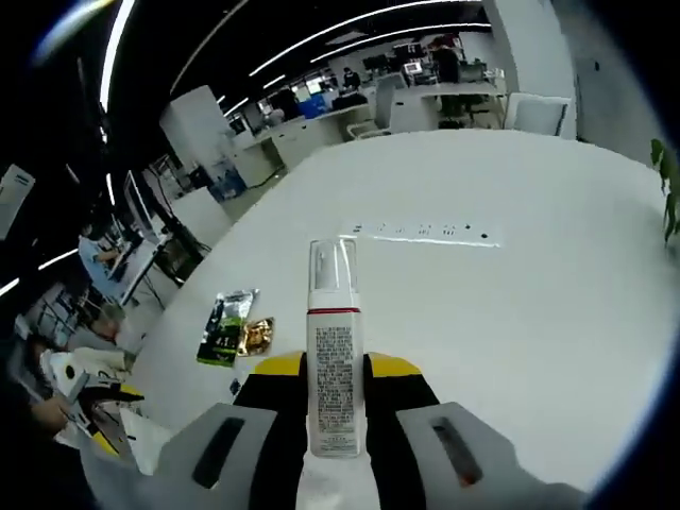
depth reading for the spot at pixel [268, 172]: 3557 mm
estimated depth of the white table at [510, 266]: 241 mm
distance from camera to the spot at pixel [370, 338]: 261 mm
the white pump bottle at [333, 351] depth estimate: 98 mm
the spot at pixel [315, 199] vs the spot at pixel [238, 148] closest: The spot at pixel [315, 199]
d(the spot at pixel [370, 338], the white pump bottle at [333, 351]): 178 mm
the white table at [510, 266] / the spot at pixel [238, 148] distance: 3821 mm
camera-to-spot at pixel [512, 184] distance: 346 mm
